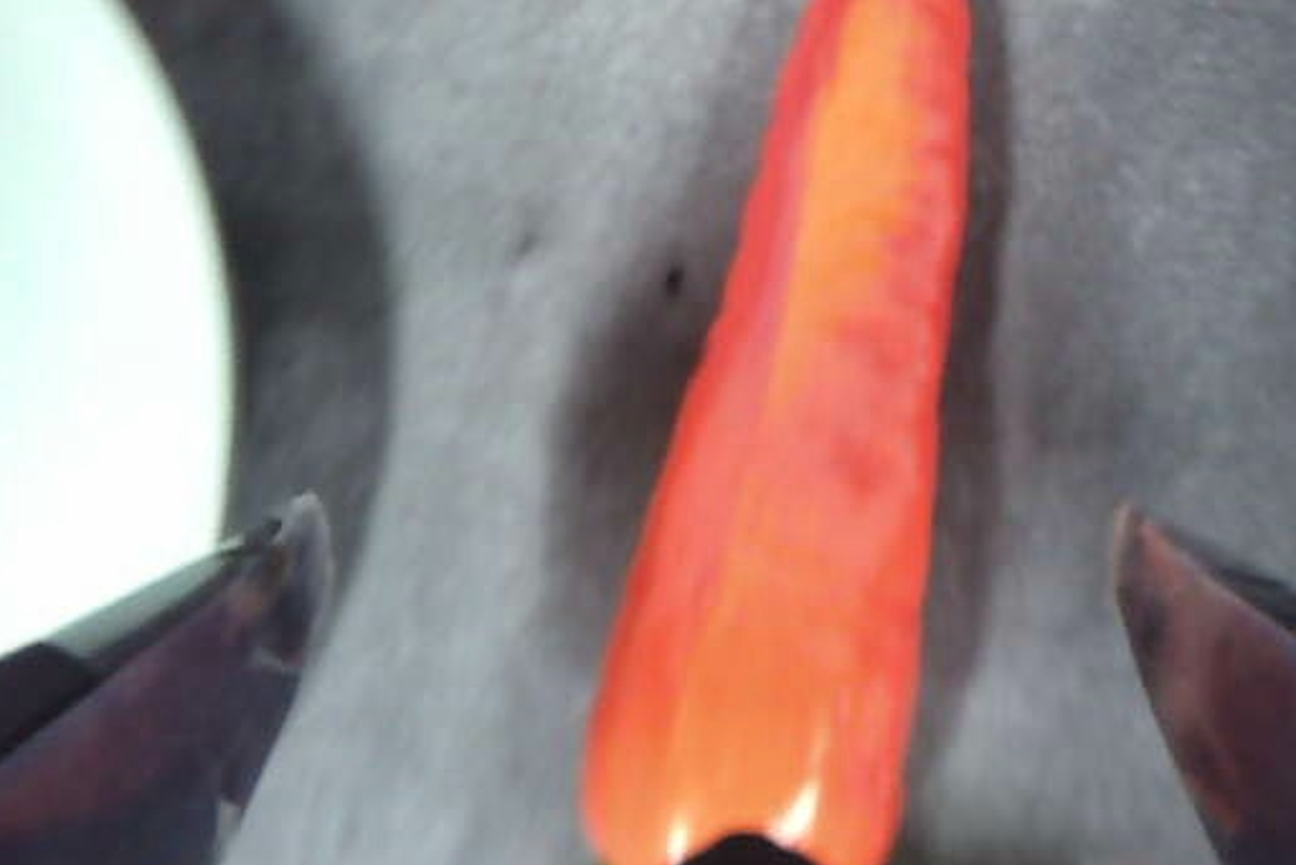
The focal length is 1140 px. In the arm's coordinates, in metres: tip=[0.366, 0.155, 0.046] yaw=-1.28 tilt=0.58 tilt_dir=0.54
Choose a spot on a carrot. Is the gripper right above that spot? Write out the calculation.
Carrot: pixel (812, 427)
Where the gripper would land: (727, 539)
Offset right in the picture ≈ 0.010 m
Offset up in the picture ≈ 0.014 m
Picture right, in the arm's axes = (cos(yaw), sin(yaw)) = (cos(-1.28), sin(-1.28)) = (0.287, -0.958)
Picture up, in the arm's axes = (-sin(yaw), cos(yaw)) = (0.958, 0.287)
Move = offset right × picture right + offset up × picture up = 0.010 × (0.287, -0.958) + 0.014 × (0.958, 0.287) = (0.016, -0.006) m
Goal = tip + move = (0.366, 0.155) + (0.016, -0.006) = (0.382, 0.149) m
Distance to move = √(0.016² + (-0.006)²) = 0.017 m
Lined up (within 0.02 m)? 0.017 < 0.02, so yes
